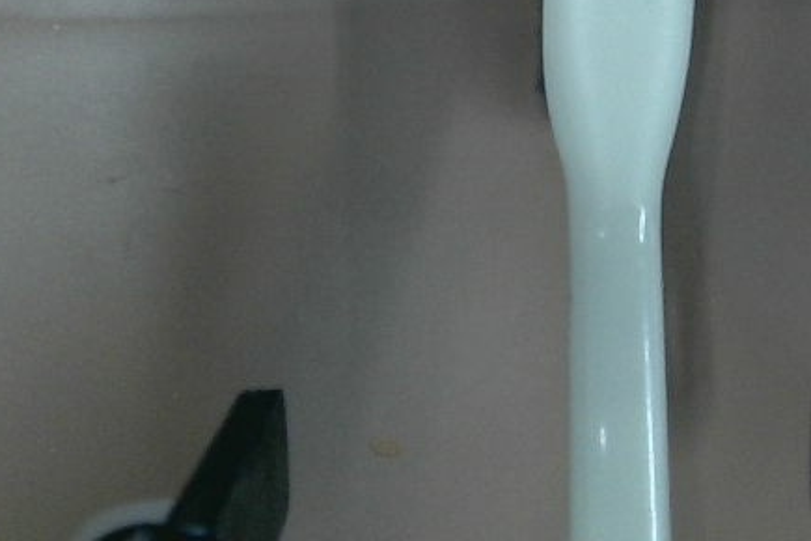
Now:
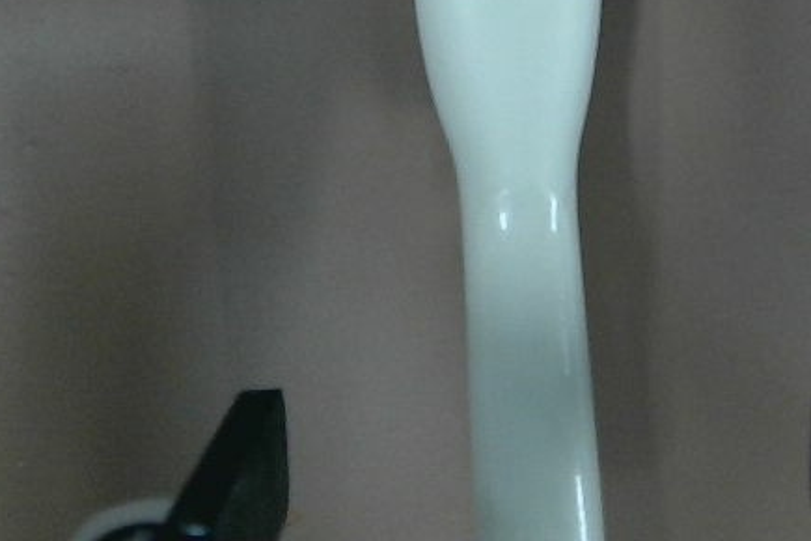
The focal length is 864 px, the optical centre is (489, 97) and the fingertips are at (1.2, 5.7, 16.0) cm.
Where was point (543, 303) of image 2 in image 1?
[630, 302]
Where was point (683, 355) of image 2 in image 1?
[727, 338]
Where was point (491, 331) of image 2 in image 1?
[587, 325]
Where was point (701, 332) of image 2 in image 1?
[744, 320]
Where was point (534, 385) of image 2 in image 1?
[620, 374]
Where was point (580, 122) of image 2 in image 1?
[667, 153]
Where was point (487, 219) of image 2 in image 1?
[589, 227]
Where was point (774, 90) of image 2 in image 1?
out of view
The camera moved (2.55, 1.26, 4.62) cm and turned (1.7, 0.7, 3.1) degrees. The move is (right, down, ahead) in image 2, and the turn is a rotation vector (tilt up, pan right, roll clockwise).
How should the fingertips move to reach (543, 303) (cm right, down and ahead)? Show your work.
In image 1: (630, 302)
Lens distortion: small
With the camera's turn undone = (630, 302) rotated by (-1.7, -0.7, -3.1) degrees = (632, 321)
Disparity in x = 632 - 543 = 89 px
Pixels from centre = 632 - 489 = 143 px
Depth = (focal length * move right - pixels from centre * move ahead) / disparity = (864 * 2.55 - 143 * 4.62) / 89 = (2203.2 - 660.66) / 89 = 1542.54 / 89 = 17.3 cm
Right of the camera = (x - centre x) * depth / focal length = (543 - 489) * 17.3 / 864 = 1.1 cm
Down from the camera = (y - centre y) * depth / focal length = (303 - 97) * 17.3 / 864 = 4.1 cm
Offset = (right, down, depth) - fingertips = (1.1, 4.1, 17.3) - (1.2, 5.7, 16.0) = (-0.1, -1.6, 1.3) cm
Between the fingers? maybe
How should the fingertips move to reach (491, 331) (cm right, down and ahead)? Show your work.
In image 1: (587, 325)
Lens distortion: small
With the camera's turn undone = (587, 325) rotated by (-1.7, -0.7, -3.1) degrees = (590, 347)
Disparity in x = 590 - 491 = 99 px
Pixels from centre = 590 - 489 = 101 px
Depth = (focal length * move right - pixels from centre * move ahead) / disparity = (864 * 2.55 - 101 * 4.62) / 99 = (2203.2 - 466.62) / 99 = 1736.58 / 99 = 17.5 cm
Right of the camera = (x - centre x) * depth / focal length = (491 - 489) * 17.5 / 864 = 0.0 cm
Down from the camera = (y - centre y) * depth / focal length = (331 - 97) * 17.5 / 864 = 4.7 cm
Offset = (right, down, depth) - fingertips = (0.0, 4.7, 17.5) - (1.2, 5.7, 16.0) = (-1.2, -1.0, 1.5) cm
Between the fingers? no
